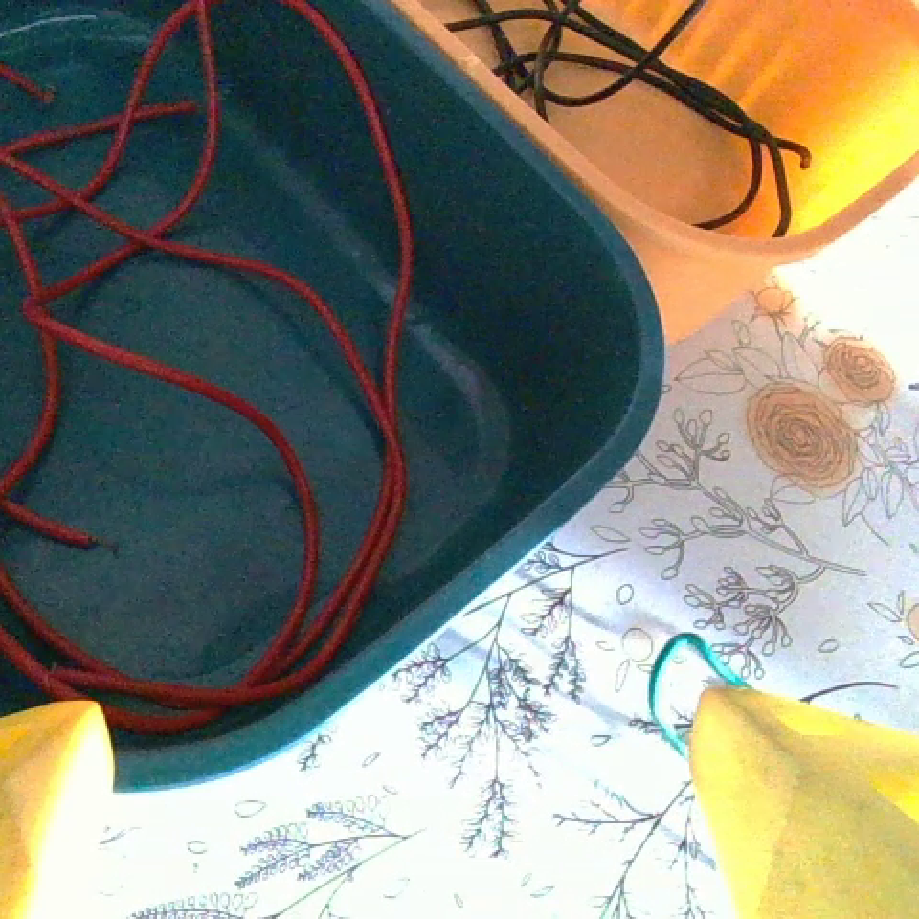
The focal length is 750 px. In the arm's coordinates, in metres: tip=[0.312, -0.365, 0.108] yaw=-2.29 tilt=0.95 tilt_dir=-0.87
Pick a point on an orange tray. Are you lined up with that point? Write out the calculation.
Orange tray: at (839, 115)
Where the gripper would land, going straight down: (322, 786)
Offset right in the picture ≈ 0.169 m
Offset up in the picture ≈ 0.211 m
Picture right, in the arm's axes = (cos(yaw), sin(yaw)) = (cos(-2.29), sin(-2.29)) = (-0.659, -0.752)
Picture up, in the arm's axes = (-sin(yaw), cos(yaw)) = (0.752, -0.659)
Move = offset right × picture right + offset up × picture up = 0.169 × (-0.659, -0.752) + 0.211 × (0.752, -0.659) = (0.047, -0.266) m
Target = tip + move = (0.312, -0.365) + (0.047, -0.266) = (0.359, -0.631) m
Length of the move = √(0.047² + (-0.266)²) = 0.270 m
Lined up (within 0.02 m)? 0.270 ≥ 0.02, so no
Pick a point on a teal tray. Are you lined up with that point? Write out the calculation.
Teal tray: at (571, 326)
Where the gripper would land, going straight down: (322, 786)
Offset right in the picture ≈ 0.051 m
Offset up in the picture ≈ 0.098 m
Picture right, in the arm's axes = (cos(yaw), sin(yaw)) = (cos(-2.29), sin(-2.29)) = (-0.659, -0.752)
Picture up, in the arm's axes = (-sin(yaw), cos(yaw)) = (0.752, -0.659)
Move = offset right × picture right + offset up × picture up = 0.051 × (-0.659, -0.752) + 0.098 × (0.752, -0.659) = (0.040, -0.103) m
Target = tip + move = (0.312, -0.365) + (0.040, -0.103) = (0.352, -0.468) m
Length of the move = √(0.040² + (-0.103)²) = 0.110 m
Lined up (within 0.02 m)? 0.110 ≥ 0.02, so no
